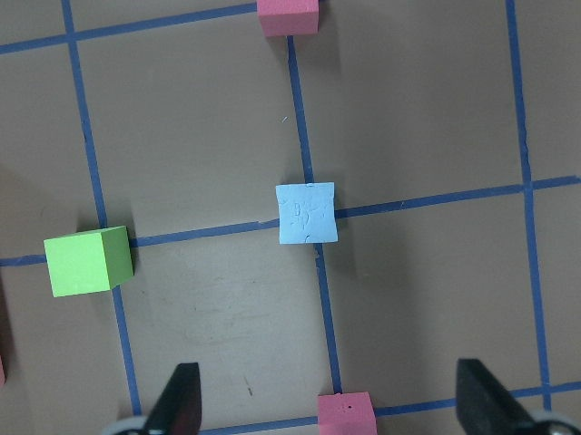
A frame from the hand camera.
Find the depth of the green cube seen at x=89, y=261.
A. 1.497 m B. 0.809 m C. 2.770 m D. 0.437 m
D.
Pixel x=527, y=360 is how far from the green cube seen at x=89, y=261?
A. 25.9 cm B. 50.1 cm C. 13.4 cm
B.
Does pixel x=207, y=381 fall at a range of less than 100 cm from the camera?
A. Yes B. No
A.
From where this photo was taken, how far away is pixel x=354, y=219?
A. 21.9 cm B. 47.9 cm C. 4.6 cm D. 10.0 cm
B.
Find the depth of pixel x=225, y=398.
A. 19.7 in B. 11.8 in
A.
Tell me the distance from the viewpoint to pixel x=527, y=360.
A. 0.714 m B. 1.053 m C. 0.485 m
C.
